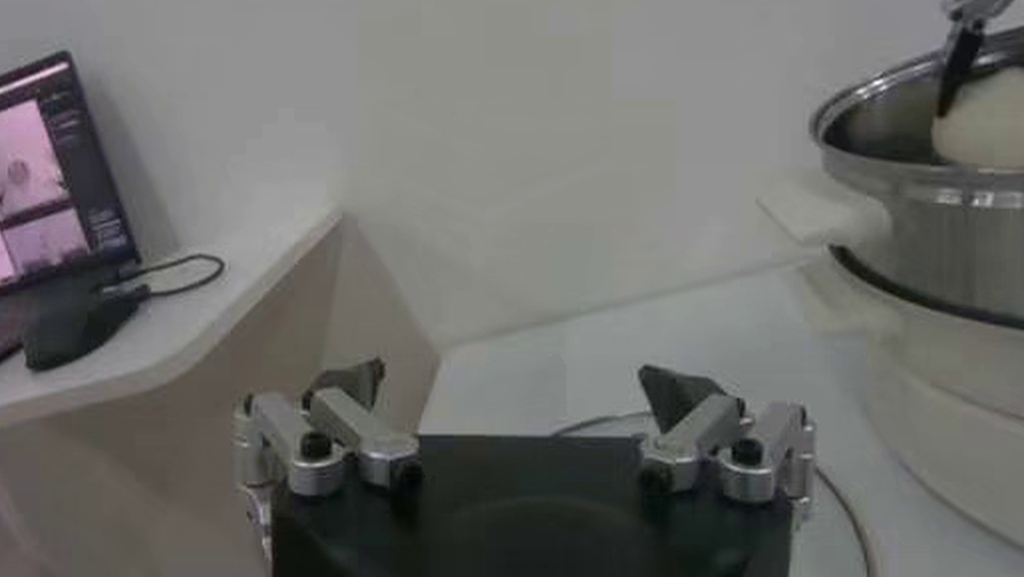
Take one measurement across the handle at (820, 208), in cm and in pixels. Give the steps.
Real size ≈ 6.4 cm
Endpoints: (762, 208), (883, 208)
Apparent size = 883 - 762 = 121 px
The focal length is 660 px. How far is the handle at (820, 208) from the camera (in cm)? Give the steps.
Depth = focal length * real size / apparent size = 660 * 6.4 / 121 = 34.9 cm
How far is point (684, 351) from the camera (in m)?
0.61
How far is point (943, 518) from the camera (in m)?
0.37
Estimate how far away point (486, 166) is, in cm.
72.3
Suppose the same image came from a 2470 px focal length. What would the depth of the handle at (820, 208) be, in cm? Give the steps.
Depth = focal length * real size / apparent size = 2470 * 6.4 / 121 = 130.6 cm
